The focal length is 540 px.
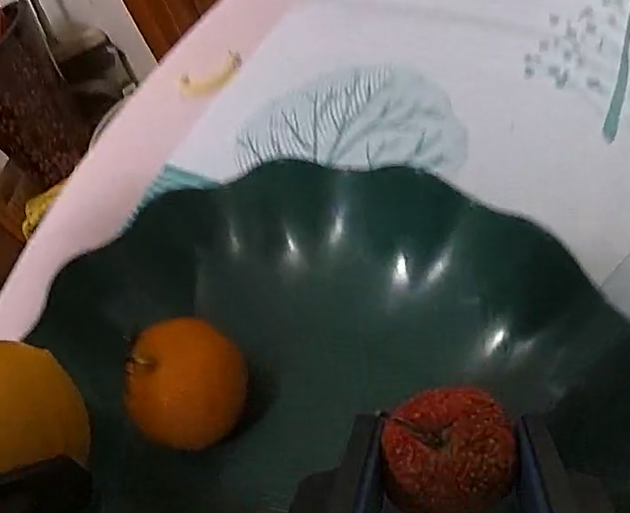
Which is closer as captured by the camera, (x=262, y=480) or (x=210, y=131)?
(x=262, y=480)

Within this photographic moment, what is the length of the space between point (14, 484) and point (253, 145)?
0.165 meters

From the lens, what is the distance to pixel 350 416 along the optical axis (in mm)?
156

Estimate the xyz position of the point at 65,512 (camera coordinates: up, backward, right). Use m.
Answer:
(-0.068, -0.127, -0.075)

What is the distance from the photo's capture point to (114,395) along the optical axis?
0.588 ft

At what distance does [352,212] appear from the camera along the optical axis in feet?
0.569

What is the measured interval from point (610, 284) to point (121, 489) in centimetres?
18.1

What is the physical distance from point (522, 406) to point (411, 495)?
0.177ft

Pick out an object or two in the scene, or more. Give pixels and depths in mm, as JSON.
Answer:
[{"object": "tangerine", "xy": [183, 383], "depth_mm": 145}, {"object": "red bumpy fruit", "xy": [447, 462], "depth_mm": 101}, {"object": "green bowl", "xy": [358, 248], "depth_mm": 172}]

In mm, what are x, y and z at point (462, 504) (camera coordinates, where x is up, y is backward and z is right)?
(-52, -101, 29)

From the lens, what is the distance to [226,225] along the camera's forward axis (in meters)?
0.186

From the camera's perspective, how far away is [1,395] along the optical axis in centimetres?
12.8

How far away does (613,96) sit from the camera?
195 mm

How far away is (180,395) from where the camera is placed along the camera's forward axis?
14.4 centimetres

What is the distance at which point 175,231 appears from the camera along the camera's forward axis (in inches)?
7.45

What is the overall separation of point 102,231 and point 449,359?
0.167 metres

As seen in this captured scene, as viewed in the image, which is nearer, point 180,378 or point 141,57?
point 180,378
